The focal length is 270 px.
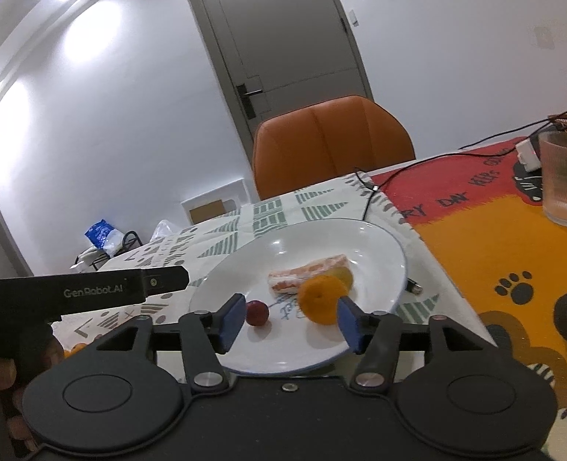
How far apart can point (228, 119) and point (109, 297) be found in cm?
166.8

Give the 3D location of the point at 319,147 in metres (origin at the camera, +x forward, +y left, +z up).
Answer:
(0.793, -0.106, 0.247)

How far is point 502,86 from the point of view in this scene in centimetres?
50.5

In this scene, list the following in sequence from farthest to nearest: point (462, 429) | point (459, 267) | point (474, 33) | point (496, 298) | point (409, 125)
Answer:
point (409, 125), point (474, 33), point (459, 267), point (496, 298), point (462, 429)

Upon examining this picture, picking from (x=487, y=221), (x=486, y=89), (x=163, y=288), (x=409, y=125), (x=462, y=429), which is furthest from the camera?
(x=409, y=125)

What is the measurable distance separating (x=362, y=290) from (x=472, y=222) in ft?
0.584

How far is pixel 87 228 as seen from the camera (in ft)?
6.065

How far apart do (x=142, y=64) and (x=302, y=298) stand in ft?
6.234

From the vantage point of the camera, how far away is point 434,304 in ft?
0.648

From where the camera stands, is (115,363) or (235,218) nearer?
(115,363)

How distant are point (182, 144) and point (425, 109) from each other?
1432 millimetres

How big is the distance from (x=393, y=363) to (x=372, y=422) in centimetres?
2.2

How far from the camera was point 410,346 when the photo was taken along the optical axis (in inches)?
3.23

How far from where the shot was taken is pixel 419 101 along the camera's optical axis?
1.039 metres

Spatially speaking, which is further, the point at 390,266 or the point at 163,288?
the point at 390,266

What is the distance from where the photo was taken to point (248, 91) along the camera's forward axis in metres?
1.532

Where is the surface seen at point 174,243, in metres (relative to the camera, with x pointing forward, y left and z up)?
(0.538, 0.225, -0.026)

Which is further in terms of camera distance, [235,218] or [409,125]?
[409,125]

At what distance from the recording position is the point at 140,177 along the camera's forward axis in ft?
5.643

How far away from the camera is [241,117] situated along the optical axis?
1599 mm

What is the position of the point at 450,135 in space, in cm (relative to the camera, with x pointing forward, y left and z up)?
(90.9, -66.7, 38.3)

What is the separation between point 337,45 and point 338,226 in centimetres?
162.3

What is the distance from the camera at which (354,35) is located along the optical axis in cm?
136.8
